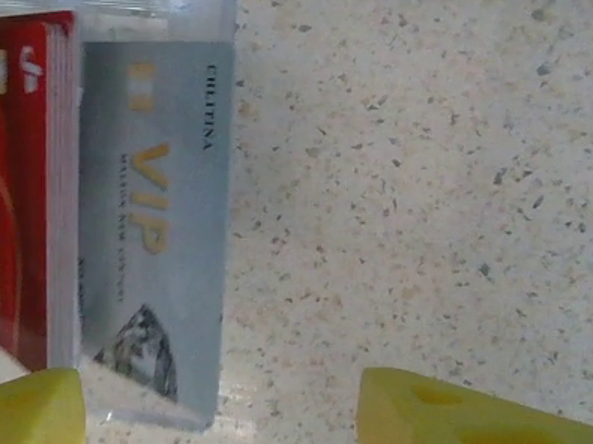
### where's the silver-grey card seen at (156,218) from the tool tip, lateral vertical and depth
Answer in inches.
0.6 inches left; 0.1 inches up; 2.0 inches forward

